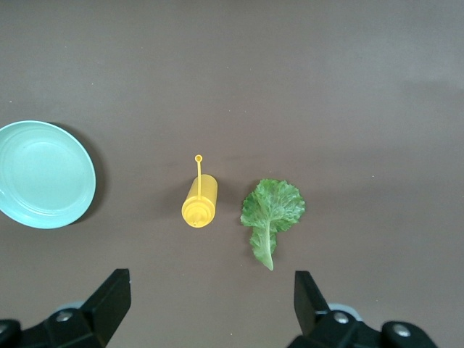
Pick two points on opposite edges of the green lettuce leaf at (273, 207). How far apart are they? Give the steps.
Real size ≈ 13.8 cm
Opposite edges: (252, 245), (287, 183)
Size in pixels = sqrt((287 - 252)^2 + (245 - 183)^2) = 71 px
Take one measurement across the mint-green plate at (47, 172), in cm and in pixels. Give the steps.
Real size ≈ 19.5 cm
Opposite edges: (47, 123), (47, 228)
Size in pixels = 228 - 123 = 105 px
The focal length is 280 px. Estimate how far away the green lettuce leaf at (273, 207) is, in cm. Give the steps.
Distance = focal length * real size / size in pixels = 280 * 13.8 / 71 = 54.4 cm
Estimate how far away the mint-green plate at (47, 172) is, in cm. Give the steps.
Distance = focal length * real size / size in pixels = 280 * 19.5 / 105 = 52.0 cm
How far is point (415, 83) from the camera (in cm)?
50.2
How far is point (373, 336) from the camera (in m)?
0.10
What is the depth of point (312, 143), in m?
0.52
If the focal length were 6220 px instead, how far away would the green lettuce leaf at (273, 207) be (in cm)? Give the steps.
Distance = focal length * real size / size in pixels = 6220 * 13.8 / 71 = 1209.0 cm
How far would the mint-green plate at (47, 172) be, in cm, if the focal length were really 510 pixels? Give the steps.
Distance = focal length * real size / size in pixels = 510 * 19.5 / 105 = 94.7 cm
